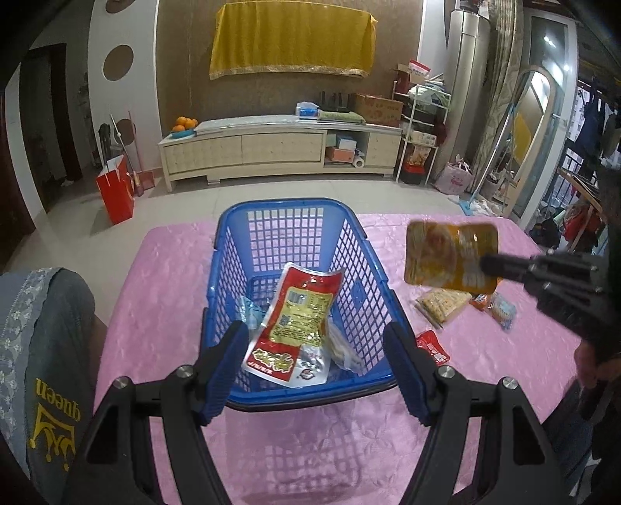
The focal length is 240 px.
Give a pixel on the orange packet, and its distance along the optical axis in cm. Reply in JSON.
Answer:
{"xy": [450, 256], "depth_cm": 17.4}

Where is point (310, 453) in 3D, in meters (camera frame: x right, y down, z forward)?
(-0.005, 0.209, 0.196)

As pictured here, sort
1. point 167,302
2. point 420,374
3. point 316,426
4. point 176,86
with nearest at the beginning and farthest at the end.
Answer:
1. point 420,374
2. point 316,426
3. point 167,302
4. point 176,86

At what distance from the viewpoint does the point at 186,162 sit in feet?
4.160

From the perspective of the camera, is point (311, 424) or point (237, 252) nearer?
point (311, 424)

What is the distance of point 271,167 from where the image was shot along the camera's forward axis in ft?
4.748

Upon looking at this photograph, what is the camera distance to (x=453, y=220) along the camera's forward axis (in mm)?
563

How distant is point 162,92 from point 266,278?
1768 millimetres

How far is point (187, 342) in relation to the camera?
27.7 centimetres

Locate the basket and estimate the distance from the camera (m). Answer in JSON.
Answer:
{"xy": [299, 280], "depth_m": 0.270}

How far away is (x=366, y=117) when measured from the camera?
138.9 centimetres

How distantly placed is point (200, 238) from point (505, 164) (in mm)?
2732

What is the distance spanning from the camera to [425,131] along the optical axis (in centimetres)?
139.1

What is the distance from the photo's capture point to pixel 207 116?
1371 millimetres

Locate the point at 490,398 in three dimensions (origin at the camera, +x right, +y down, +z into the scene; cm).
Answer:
(6.1, 4.8, 5.5)

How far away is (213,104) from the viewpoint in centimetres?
131.7

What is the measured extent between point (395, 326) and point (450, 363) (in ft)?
0.894

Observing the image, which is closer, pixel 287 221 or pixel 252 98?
pixel 287 221

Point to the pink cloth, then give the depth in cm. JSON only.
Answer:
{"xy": [175, 295], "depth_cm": 32.8}

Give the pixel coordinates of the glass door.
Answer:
(557, 68)

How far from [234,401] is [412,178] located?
1842 millimetres
